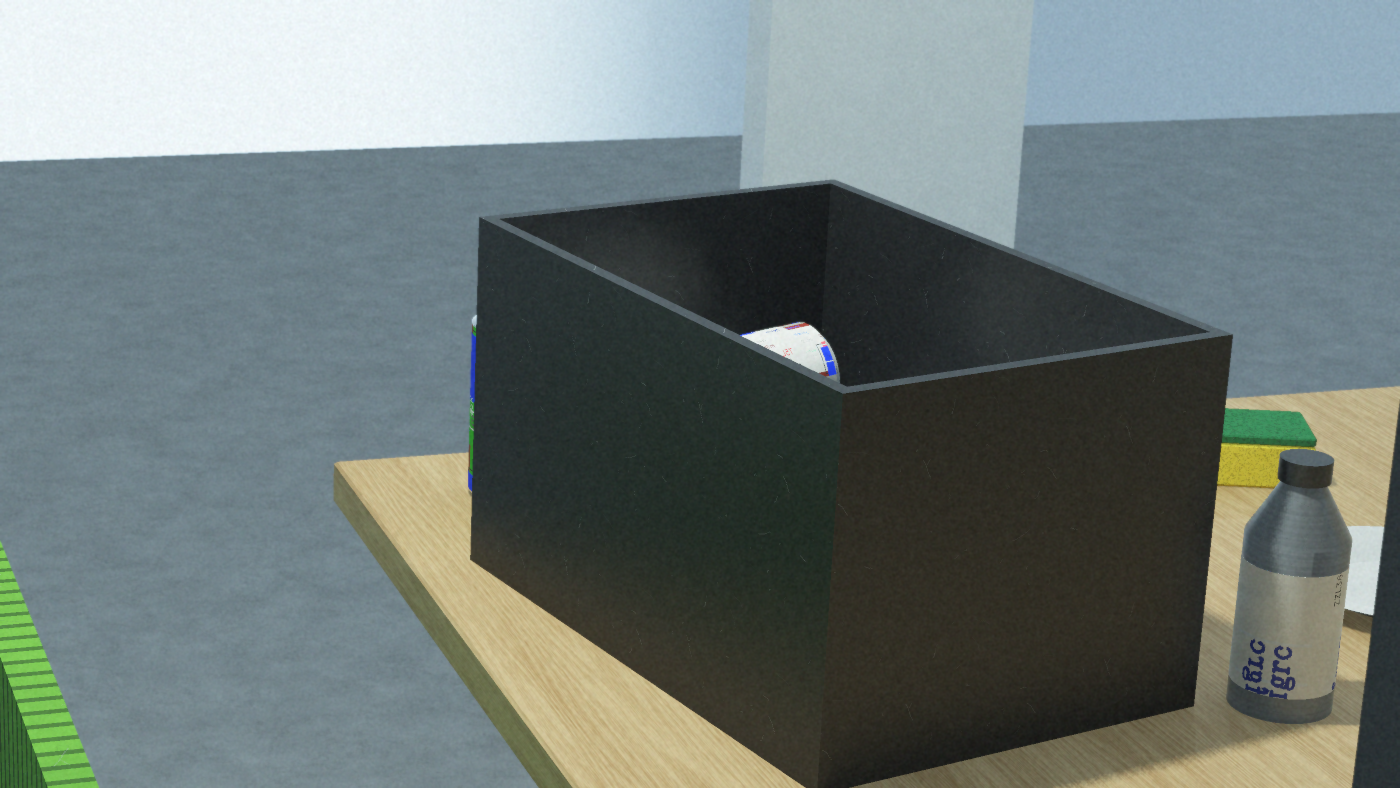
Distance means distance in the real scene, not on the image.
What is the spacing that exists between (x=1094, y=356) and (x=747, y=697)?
0.26 meters

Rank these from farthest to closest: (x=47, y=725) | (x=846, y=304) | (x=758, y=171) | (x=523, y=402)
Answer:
(x=758, y=171)
(x=846, y=304)
(x=523, y=402)
(x=47, y=725)

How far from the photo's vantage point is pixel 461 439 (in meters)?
4.66

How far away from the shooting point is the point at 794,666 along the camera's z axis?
1.57 m

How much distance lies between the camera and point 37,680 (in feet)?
4.37

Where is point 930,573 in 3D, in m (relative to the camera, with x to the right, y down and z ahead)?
(0.120, 0.094, 1.564)

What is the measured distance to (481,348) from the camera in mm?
1820

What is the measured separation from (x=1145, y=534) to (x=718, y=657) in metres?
0.24

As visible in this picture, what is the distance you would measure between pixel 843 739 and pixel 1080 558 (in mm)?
169

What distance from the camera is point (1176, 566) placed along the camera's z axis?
5.452 ft

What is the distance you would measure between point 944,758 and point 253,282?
3981mm

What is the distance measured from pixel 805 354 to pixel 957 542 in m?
0.28

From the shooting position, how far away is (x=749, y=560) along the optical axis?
1592 mm

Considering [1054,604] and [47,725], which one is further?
[1054,604]

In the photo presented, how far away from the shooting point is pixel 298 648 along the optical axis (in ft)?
12.59

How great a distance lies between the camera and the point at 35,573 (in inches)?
159.11

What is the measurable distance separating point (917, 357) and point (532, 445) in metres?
0.26

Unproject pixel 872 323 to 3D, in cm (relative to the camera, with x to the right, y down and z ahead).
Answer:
(11.0, -4.5, 190.6)

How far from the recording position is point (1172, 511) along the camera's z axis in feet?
5.41

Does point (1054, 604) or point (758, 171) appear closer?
point (1054, 604)

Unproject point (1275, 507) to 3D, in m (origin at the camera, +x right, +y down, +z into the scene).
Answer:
(0.319, 0.063, 1.666)

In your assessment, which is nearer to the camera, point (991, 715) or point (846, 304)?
point (991, 715)

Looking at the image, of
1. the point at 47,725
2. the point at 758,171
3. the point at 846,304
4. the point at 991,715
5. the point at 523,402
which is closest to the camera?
the point at 47,725
